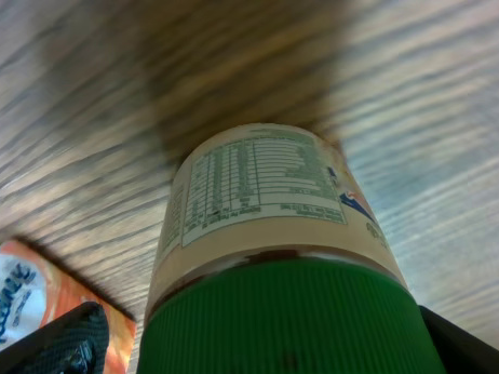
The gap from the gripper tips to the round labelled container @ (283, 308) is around 3.7 centimeters.
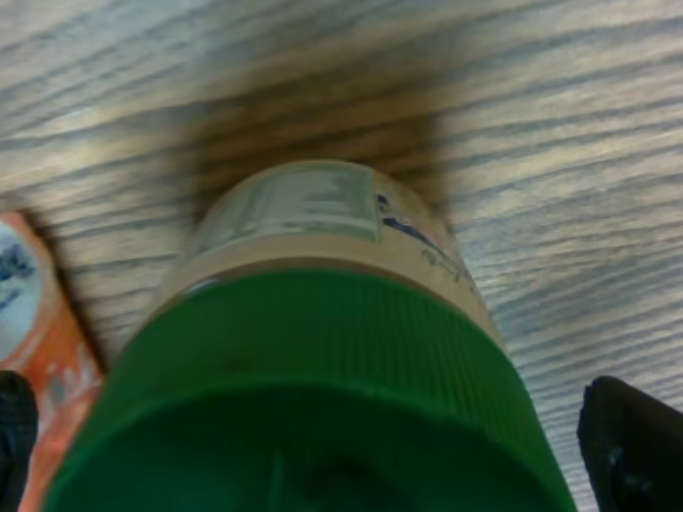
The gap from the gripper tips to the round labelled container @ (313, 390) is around 4.0 centimeters.
